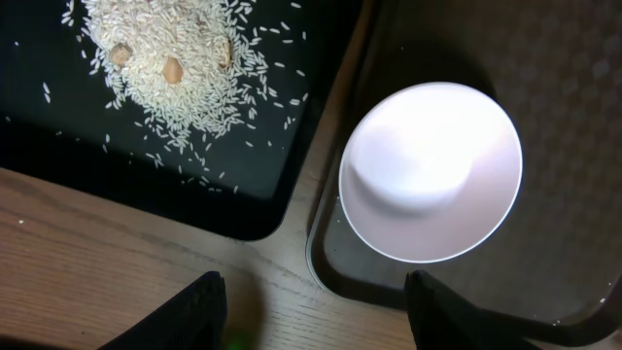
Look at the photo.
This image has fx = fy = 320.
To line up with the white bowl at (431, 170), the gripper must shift right.
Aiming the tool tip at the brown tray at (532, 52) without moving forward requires 16.1cm to the right and 5.3cm up.
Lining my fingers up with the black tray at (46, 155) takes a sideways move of 19.7cm to the left.
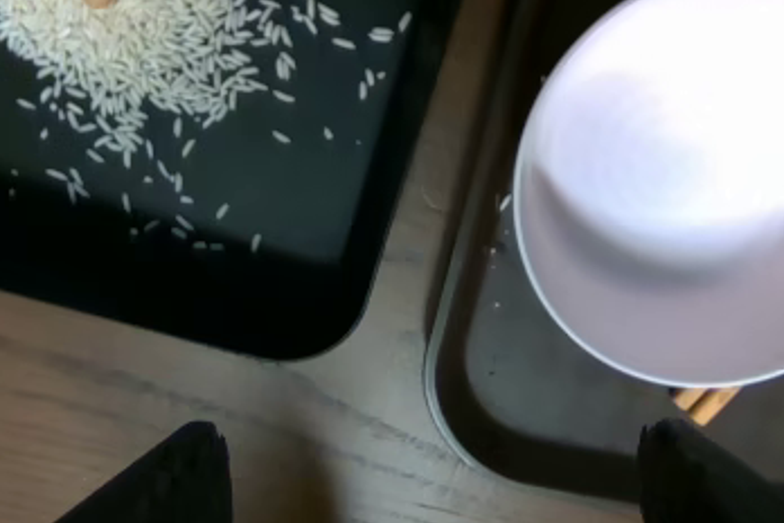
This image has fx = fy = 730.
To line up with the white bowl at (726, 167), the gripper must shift right.
